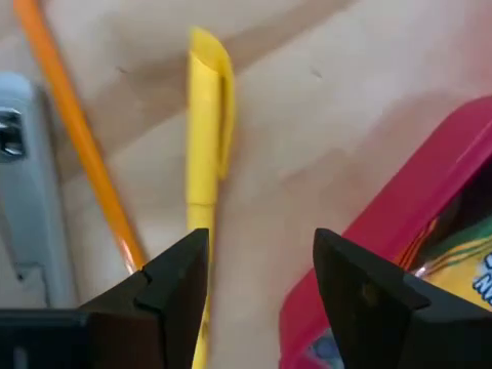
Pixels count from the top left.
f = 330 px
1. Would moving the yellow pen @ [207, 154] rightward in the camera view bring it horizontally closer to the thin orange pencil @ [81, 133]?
no
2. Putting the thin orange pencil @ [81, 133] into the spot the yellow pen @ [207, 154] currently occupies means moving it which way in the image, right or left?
right
